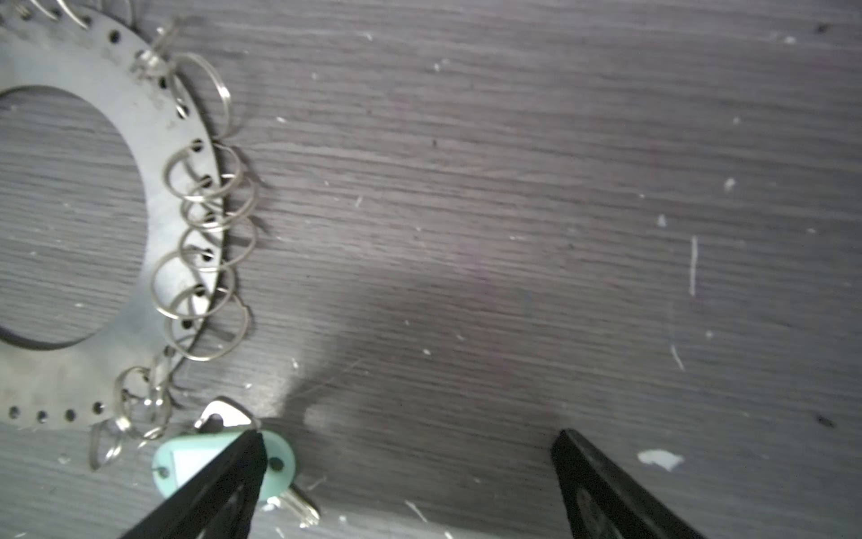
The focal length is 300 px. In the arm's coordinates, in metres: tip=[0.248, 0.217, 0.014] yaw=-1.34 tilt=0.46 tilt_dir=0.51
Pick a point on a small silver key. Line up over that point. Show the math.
Small silver key: at (292, 500)
Spot straight below the gripper: (410, 433)
Offset right in the image ≈ -0.041 m
Offset up in the image ≈ -0.023 m
Image right, in the arm's axes = (cos(yaw), sin(yaw)) = (cos(-1.34), sin(-1.34)) = (0.229, -0.973)
Image up, in the arm's axes = (-sin(yaw), cos(yaw)) = (0.973, 0.229)
Move = offset right · image right + offset up · image up = -0.041 · (0.229, -0.973) + (-0.023) · (0.973, 0.229) = (-0.032, 0.035) m
New position = tip + move = (0.248, 0.217) + (-0.032, 0.035) = (0.216, 0.252) m
Distance to move = √((-0.032)² + 0.035²) = 0.047 m
Lined up already (within 0.02 m)? 0.047 ≥ 0.02, so no
